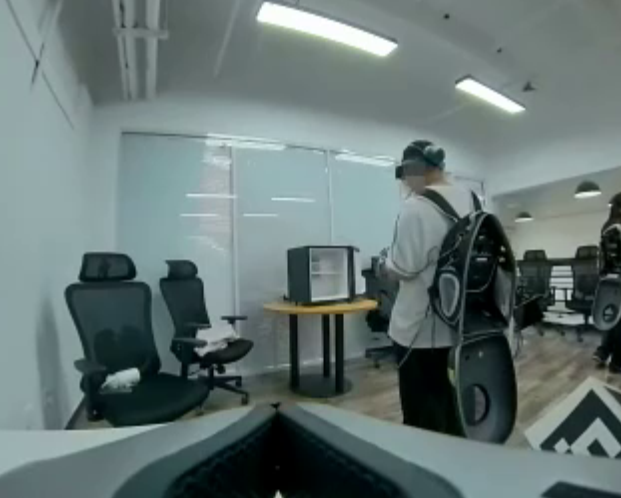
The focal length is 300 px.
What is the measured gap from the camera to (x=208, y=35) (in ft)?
8.89

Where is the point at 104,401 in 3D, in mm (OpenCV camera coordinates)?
(-944, 715, 1107)

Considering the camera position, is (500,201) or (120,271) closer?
(120,271)

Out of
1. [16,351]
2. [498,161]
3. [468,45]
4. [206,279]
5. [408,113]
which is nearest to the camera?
[16,351]

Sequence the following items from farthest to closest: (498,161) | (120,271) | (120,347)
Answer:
(498,161)
(120,271)
(120,347)

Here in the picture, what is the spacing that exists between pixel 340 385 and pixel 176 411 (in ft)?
5.14

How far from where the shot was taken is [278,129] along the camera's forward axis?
10.118ft

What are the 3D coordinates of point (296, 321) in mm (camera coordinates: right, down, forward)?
(-112, 613, 2515)

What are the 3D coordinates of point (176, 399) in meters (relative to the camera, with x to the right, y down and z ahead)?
(-0.616, 0.710, 1.227)

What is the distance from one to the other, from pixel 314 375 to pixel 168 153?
2.54 m

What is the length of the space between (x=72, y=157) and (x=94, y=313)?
4.220 ft

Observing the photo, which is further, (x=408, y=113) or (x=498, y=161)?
(x=498, y=161)

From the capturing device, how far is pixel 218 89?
2.79m

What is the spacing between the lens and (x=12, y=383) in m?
0.84

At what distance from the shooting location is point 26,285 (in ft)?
3.56

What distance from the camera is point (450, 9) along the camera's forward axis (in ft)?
8.95

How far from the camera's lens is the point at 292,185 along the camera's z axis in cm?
312.4

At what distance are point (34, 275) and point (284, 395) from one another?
1996 millimetres

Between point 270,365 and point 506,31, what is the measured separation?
4.72 m

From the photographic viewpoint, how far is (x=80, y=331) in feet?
4.10

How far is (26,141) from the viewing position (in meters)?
1.05

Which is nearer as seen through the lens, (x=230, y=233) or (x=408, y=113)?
(x=230, y=233)

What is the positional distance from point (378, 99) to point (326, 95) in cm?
81.8
